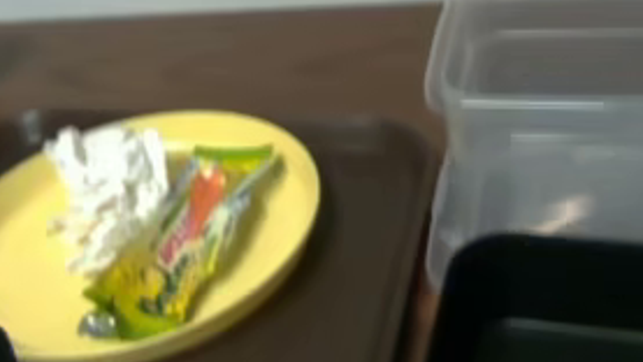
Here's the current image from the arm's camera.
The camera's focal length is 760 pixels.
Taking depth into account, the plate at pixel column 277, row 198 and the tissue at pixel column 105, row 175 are 8.7 cm apart.
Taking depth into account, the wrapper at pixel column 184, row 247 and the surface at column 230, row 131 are 9.6 cm apart.
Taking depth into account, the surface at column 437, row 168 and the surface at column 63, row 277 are 19.5 cm apart.
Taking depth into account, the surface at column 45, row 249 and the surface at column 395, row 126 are 20.0 cm apart.
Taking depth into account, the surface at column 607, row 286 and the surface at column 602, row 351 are 2.6 cm apart.
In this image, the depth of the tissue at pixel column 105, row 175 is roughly 39.0 cm.
